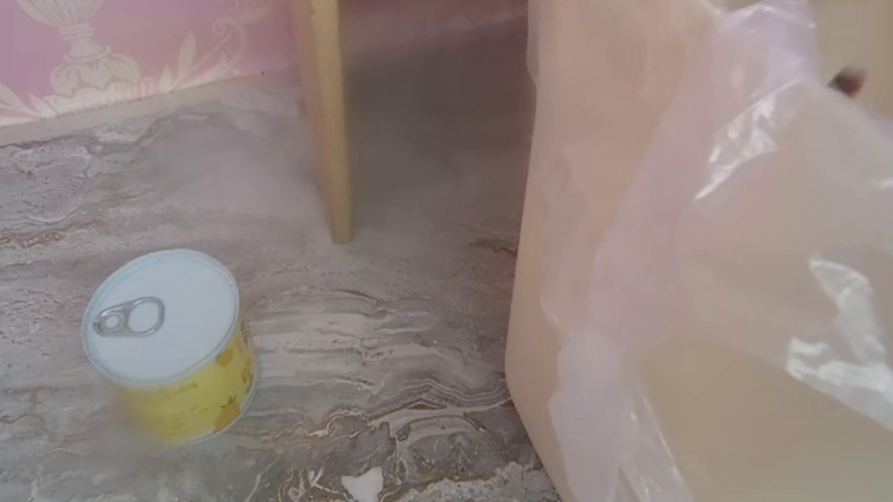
Measured across, the yellow tin at (165, 334) comes to 0.071 m.
The yellow tin at (165, 334) has a depth from the camera of 0.325 m.
